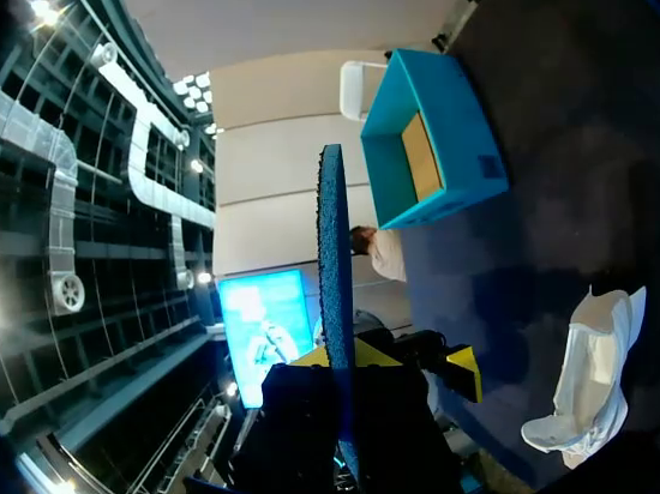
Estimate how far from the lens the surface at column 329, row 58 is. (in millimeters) Roughly 1581 mm.
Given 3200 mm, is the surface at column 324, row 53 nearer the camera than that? Yes.
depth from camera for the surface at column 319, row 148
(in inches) The camera is 87.9 in from the surface at column 319, row 148.
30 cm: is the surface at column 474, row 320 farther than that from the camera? Yes.
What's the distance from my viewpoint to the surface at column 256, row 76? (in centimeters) The depth is 165.4 cm.
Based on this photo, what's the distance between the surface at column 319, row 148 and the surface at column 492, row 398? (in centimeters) Roughly 226.8 cm.
